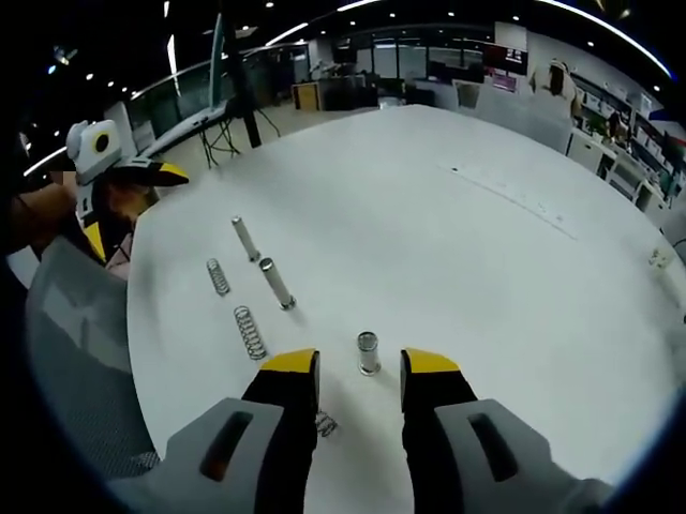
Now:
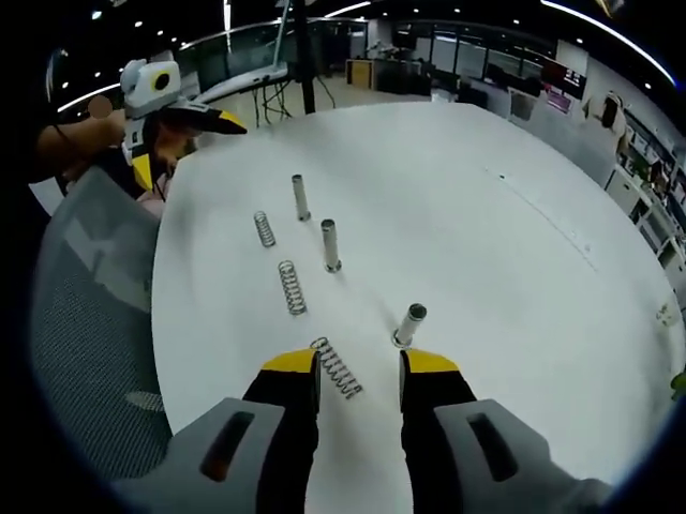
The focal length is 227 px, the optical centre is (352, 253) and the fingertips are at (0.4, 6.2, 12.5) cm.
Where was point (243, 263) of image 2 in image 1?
[204, 315]
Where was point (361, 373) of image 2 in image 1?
[333, 410]
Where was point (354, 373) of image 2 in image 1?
[325, 410]
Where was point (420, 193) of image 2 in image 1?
[370, 207]
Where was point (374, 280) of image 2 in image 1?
[330, 310]
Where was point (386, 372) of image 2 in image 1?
[359, 404]
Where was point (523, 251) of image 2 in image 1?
[490, 241]
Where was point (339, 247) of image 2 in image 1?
[286, 284]
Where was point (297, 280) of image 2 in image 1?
[254, 324]
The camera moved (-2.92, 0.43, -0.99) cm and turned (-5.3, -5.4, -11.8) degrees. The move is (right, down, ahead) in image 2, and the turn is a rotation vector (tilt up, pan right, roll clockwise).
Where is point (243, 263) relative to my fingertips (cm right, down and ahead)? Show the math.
Same point in image 1: (204, 315)
Lens distortion: too large to triangulate
Depth by eye: about 22.4 cm
Right of the camera: about -11.6 cm
Down from the camera: about 1.2 cm
Offset = (right, down, depth) - fingertips = (-11.6, 1.2, 22.4) - (0.4, 6.2, 12.5) = (-12.0, -5.0, 9.9) cm
Between the fingers? no
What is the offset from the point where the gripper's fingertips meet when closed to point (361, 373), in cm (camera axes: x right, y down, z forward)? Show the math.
Same point in image 1: (333, 410)
Lens distortion: too large to triangulate
Depth by eye: about 15.6 cm
Right of the camera: about 0.7 cm
Down from the camera: about 9.2 cm
Offset = (right, down, depth) - fingertips = (0.7, 9.2, 15.6) - (0.4, 6.2, 12.5) = (0.3, 3.0, 3.1) cm
Between the fingers? no
